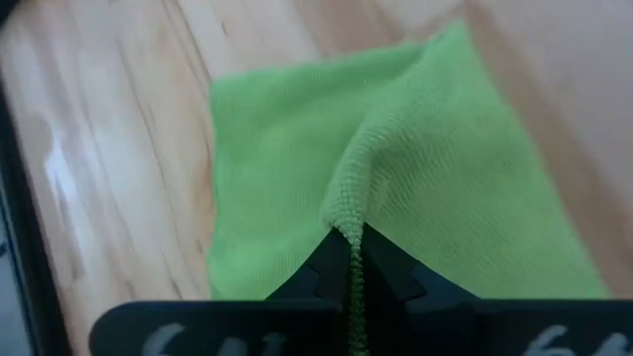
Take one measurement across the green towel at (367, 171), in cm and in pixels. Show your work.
True size: about 18.1 cm
Endpoints: (215, 183), (538, 158)
Size in pixels = sqrt((538 - 215)^2 + (183 - 158)^2) = 324 px
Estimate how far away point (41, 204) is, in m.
0.314
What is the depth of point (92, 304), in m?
0.275
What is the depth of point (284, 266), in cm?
18.6
